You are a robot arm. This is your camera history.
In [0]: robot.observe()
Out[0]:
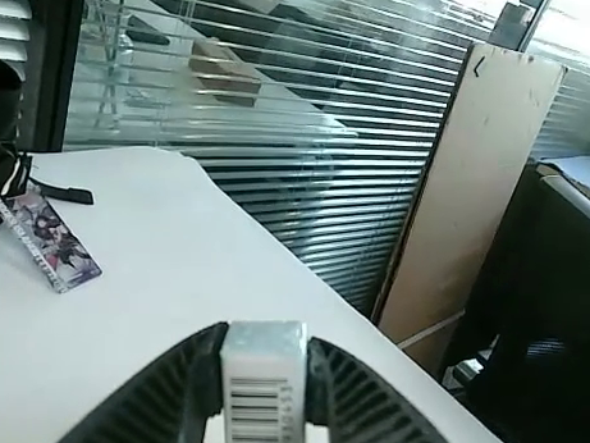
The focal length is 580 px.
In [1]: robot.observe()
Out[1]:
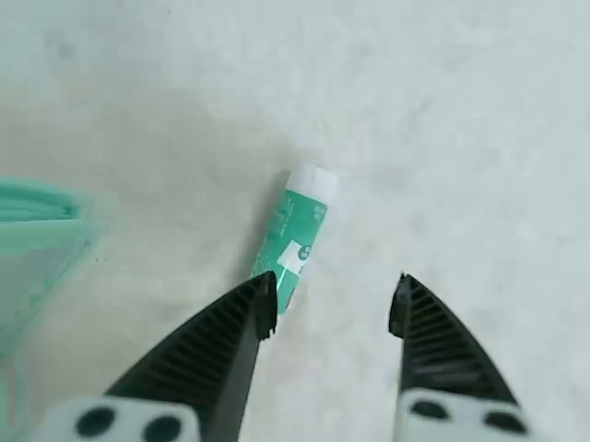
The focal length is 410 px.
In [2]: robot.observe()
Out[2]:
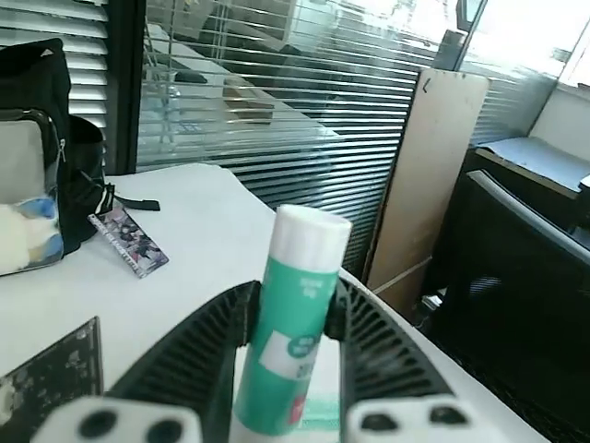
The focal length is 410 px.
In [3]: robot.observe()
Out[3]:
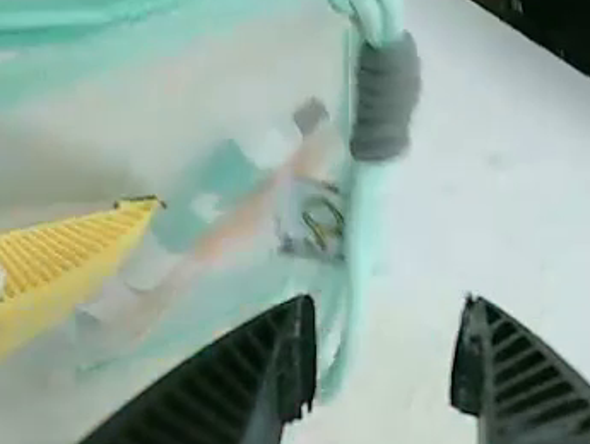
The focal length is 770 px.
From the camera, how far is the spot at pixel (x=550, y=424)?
3.9 inches.
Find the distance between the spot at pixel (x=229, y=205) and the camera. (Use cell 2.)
27.8 inches.
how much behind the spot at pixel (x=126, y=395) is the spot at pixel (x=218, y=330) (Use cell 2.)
0.9 inches.
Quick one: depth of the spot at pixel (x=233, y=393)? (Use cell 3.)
4.3 inches.
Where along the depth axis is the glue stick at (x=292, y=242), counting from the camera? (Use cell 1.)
7.2 inches.
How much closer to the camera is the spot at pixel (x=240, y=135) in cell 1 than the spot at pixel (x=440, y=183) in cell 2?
48.9 inches.
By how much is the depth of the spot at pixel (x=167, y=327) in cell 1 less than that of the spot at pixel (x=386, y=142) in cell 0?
37.8 inches.
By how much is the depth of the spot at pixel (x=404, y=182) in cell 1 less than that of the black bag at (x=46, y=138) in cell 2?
8.5 inches.
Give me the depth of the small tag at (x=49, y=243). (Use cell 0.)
19.2 inches.
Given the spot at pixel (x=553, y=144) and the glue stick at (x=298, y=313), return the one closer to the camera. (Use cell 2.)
The glue stick at (x=298, y=313).
